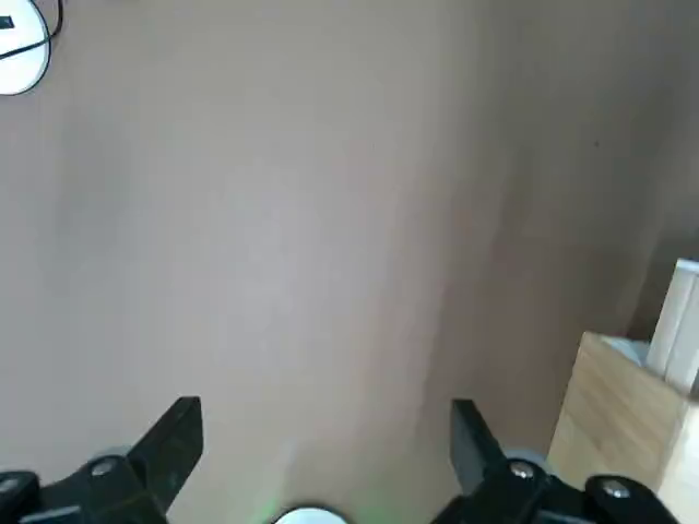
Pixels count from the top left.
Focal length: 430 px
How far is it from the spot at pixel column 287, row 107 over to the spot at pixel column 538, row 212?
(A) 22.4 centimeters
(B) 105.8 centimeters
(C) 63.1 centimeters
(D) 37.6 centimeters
D

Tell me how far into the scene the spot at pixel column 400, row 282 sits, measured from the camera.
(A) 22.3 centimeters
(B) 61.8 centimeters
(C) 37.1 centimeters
B

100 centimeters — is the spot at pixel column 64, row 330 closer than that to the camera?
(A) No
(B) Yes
B

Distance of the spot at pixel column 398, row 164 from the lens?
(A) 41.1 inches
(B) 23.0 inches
B

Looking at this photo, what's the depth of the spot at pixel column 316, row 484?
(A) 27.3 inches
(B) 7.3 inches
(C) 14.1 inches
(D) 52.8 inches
A

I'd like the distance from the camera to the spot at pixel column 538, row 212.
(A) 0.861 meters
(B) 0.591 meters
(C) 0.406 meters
B

